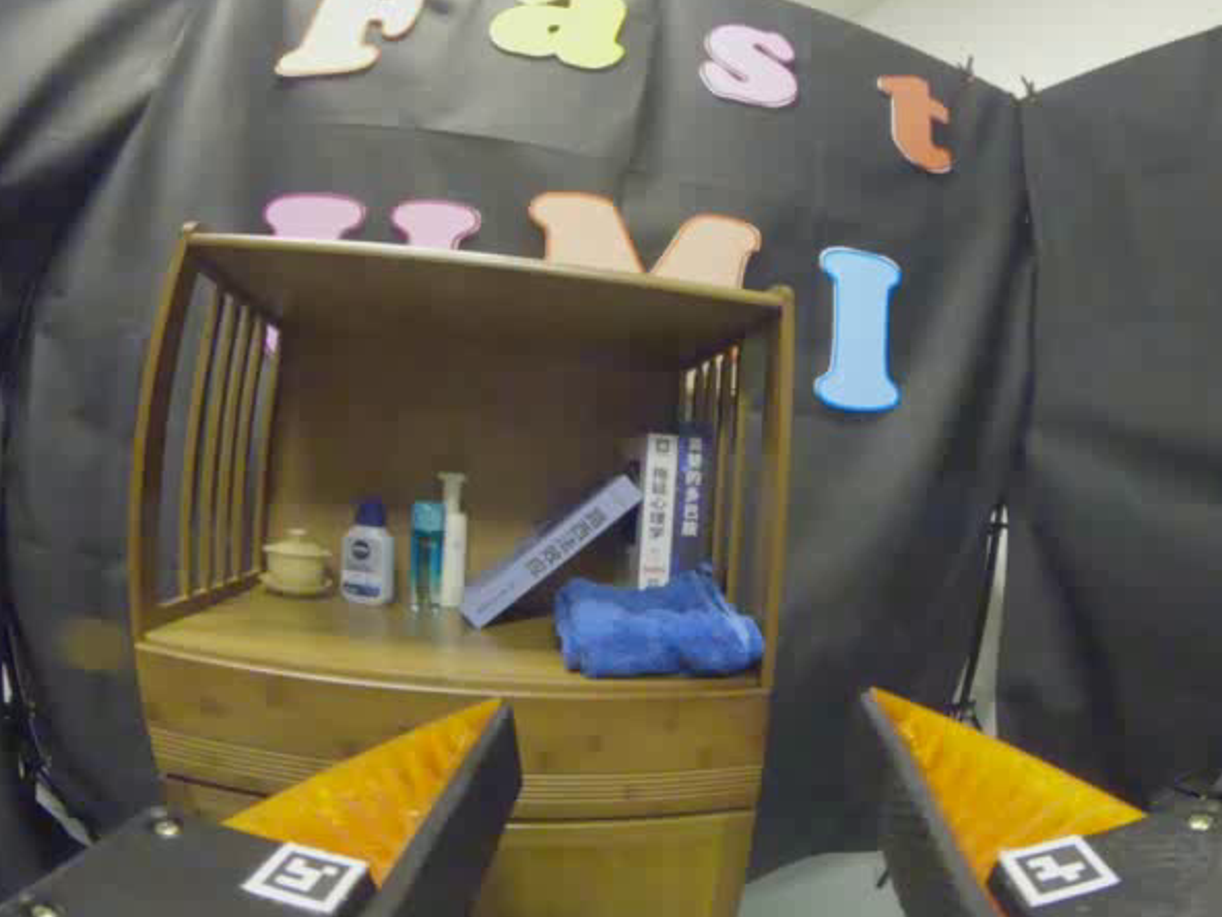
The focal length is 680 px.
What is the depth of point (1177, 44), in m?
0.81
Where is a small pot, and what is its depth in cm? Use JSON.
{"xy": [298, 562], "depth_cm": 65.2}
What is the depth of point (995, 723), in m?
1.11
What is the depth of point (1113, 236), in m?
1.00
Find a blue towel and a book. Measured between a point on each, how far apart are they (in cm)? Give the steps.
Blue towel: pixel (665, 630), depth ≈ 53.2 cm
Book: pixel (564, 538), depth ≈ 68.8 cm
Offset in the image plane ≈ 12.9 cm
Depth offset = 68.8 - 53.2 = 15.6 cm
Straight-line distance = sqrt(offset in the image plane^2 + depth offset^2) = sqrt(12.9^2 + 15.6^2) = 20.2 cm
